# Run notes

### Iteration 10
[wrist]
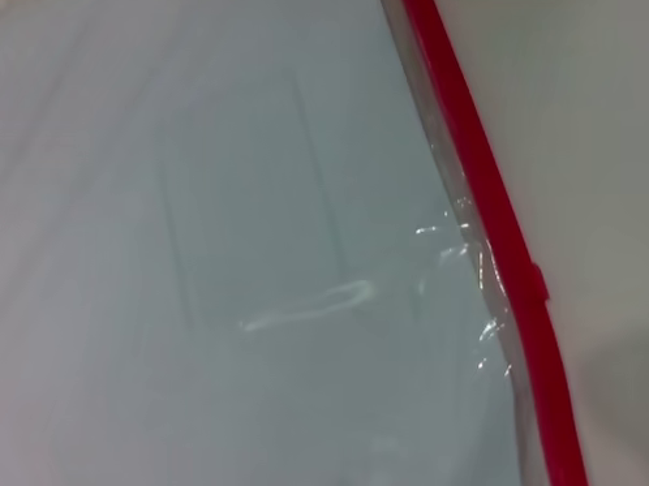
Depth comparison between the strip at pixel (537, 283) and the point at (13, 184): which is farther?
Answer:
the point at (13, 184)
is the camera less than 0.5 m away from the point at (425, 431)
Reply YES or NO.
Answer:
YES
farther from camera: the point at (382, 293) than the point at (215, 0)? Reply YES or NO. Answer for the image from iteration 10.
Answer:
NO
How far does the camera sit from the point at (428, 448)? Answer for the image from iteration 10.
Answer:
about 0.243 m

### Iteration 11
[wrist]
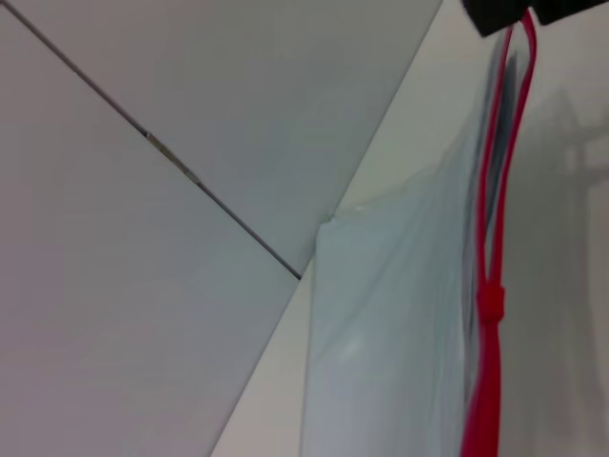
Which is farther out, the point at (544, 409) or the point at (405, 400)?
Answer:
the point at (405, 400)

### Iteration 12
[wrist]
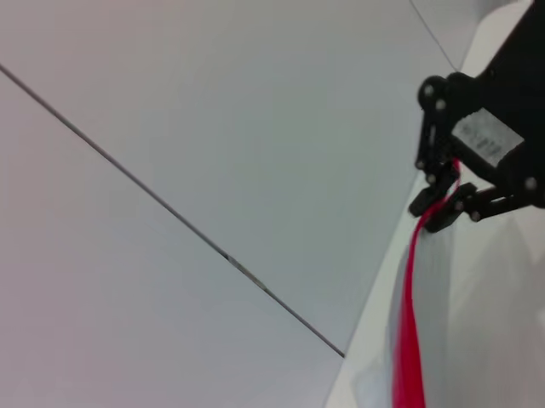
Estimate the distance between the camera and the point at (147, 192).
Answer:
about 0.391 m
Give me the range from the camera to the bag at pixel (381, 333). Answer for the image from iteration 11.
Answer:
about 0.383 m

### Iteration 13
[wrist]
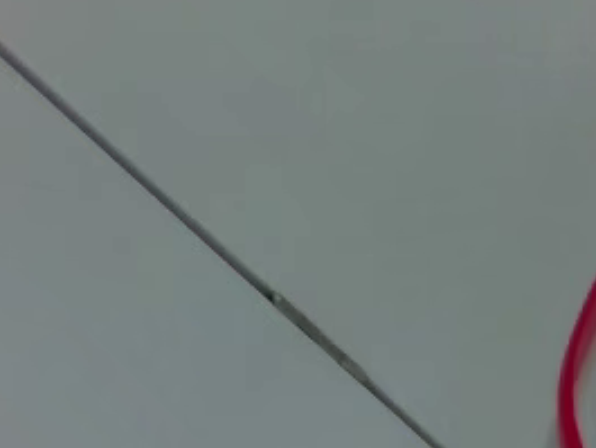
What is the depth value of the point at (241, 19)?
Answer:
about 0.444 m
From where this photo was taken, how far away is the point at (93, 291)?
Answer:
about 0.406 m
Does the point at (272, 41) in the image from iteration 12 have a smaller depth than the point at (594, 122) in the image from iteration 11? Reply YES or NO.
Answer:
NO
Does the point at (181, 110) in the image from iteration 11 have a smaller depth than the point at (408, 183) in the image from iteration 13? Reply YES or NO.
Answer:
YES
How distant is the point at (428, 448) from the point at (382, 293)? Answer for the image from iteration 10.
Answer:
about 0.053 m
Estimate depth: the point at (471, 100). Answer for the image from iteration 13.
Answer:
about 0.506 m
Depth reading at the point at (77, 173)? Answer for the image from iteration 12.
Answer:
about 0.360 m
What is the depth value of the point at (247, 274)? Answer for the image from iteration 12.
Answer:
about 0.445 m
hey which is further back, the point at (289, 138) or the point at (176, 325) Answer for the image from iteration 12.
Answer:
the point at (289, 138)
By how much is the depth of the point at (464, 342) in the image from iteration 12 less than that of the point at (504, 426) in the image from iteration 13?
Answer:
0.081 m
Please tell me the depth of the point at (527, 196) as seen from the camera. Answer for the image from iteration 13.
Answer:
about 0.523 m
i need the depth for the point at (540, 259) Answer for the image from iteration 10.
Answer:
about 0.252 m
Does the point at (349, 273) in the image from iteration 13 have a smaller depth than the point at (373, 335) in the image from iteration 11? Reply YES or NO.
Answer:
NO
